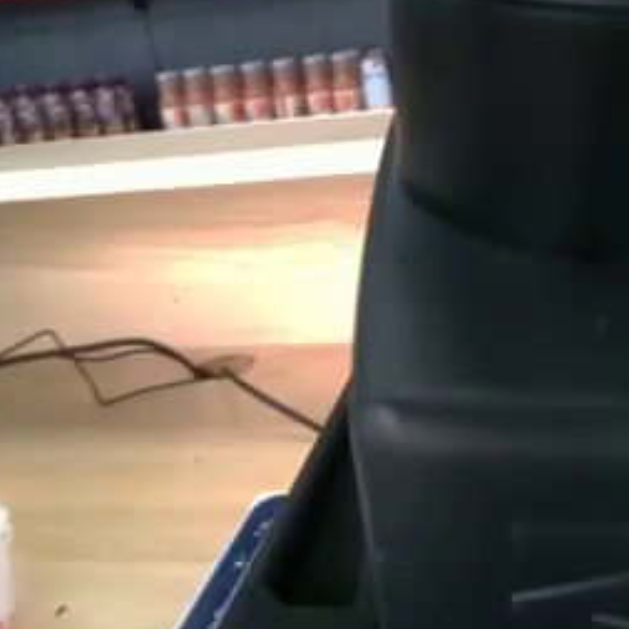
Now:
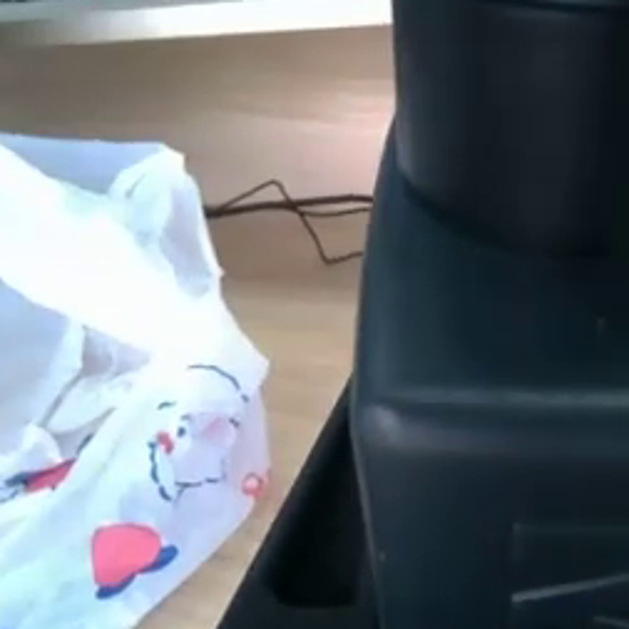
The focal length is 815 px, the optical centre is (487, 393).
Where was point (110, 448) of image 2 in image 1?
out of view
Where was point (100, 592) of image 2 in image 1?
out of view
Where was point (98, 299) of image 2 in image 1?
out of view
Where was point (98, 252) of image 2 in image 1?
out of view
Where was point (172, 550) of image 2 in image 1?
out of view
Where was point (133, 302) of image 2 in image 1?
out of view
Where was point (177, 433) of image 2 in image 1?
out of view
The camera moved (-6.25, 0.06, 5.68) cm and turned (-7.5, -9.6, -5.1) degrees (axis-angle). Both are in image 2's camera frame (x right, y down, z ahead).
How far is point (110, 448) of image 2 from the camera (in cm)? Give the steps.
Same point in image 1: out of view, so can't triangulate
Depth by eye ≈ 31.5 cm
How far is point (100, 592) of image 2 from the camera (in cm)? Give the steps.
Same point in image 1: out of view, so can't triangulate
Depth by eye ≈ 27.8 cm
